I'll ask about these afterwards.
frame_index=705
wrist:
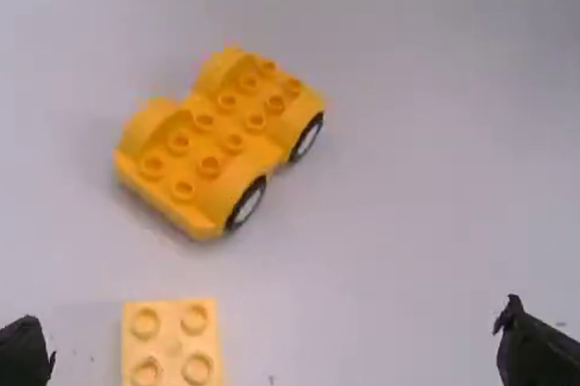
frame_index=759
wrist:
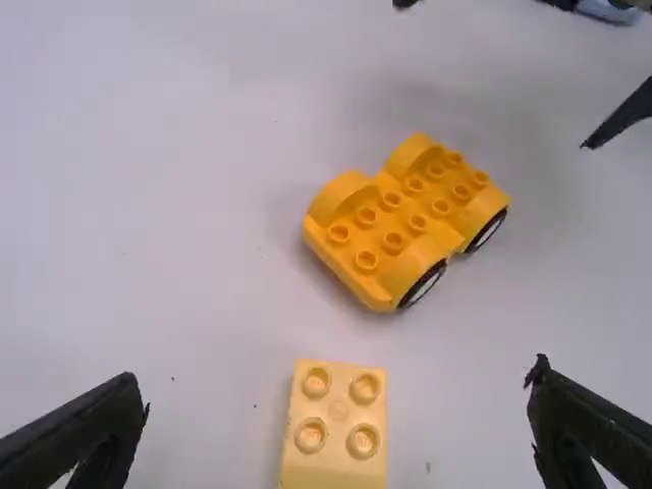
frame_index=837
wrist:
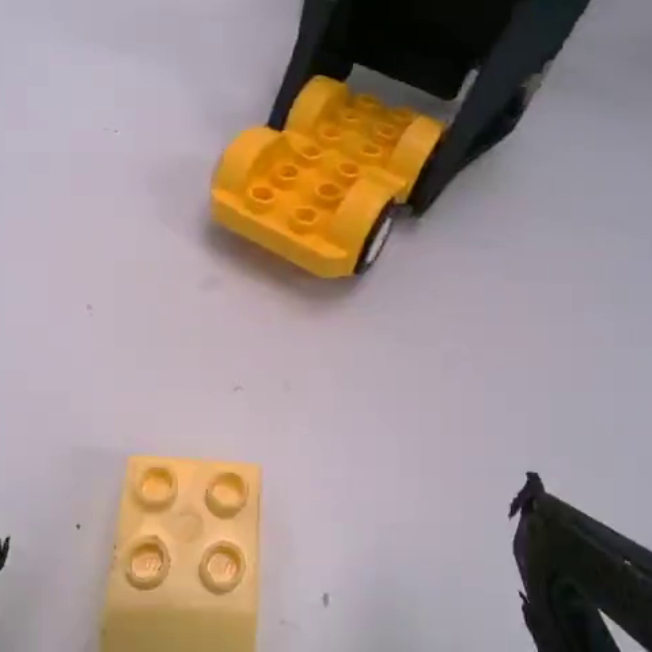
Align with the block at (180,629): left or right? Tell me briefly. I'd say left.
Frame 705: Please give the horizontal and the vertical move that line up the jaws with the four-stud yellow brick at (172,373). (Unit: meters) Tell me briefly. Slide 0.032 m to the left and 0.049 m down.
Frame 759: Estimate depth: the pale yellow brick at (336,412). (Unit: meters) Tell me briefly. Its depth is about 0.125 m.
